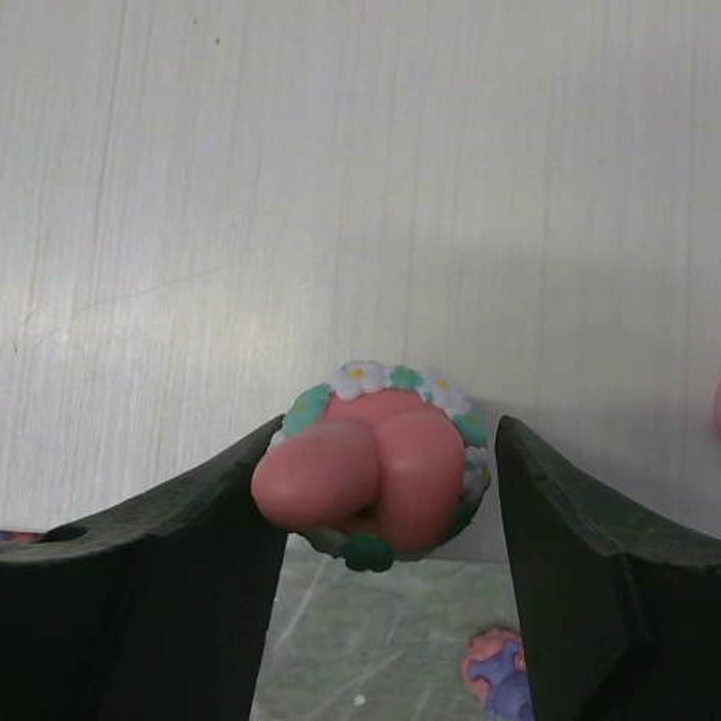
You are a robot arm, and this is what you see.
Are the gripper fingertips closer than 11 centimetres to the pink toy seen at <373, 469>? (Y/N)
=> Y
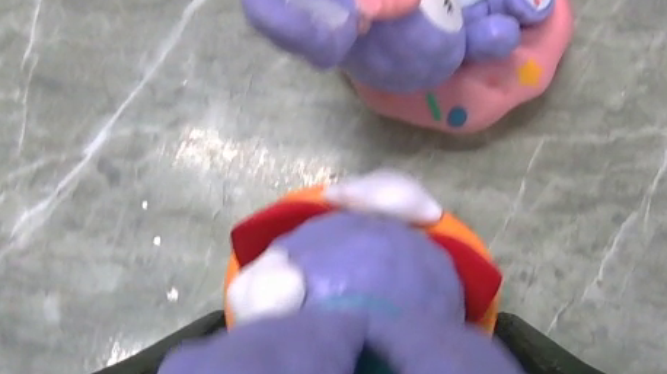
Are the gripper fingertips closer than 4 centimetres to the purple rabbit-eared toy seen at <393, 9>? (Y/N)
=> N
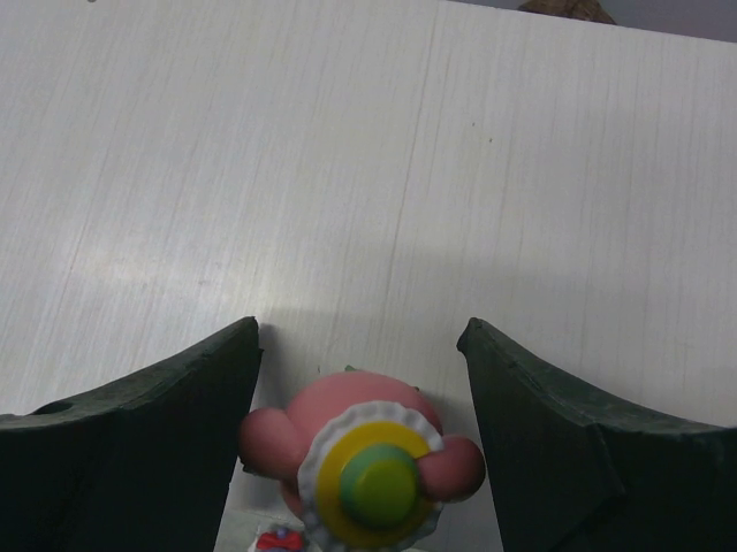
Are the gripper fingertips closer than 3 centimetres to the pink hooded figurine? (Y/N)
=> N
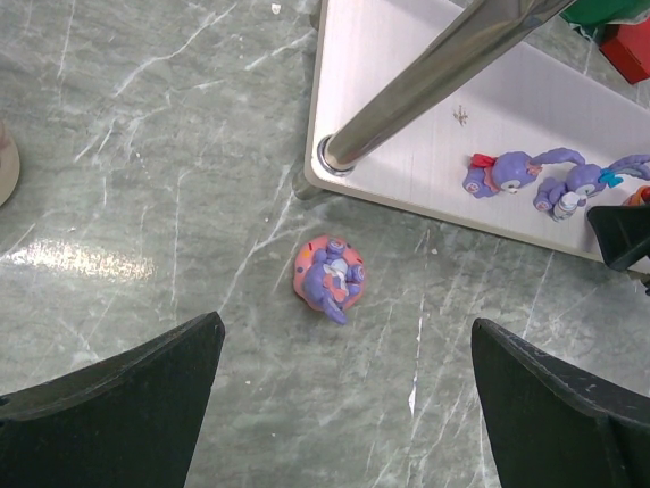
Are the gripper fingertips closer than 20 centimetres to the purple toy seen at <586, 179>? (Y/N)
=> N
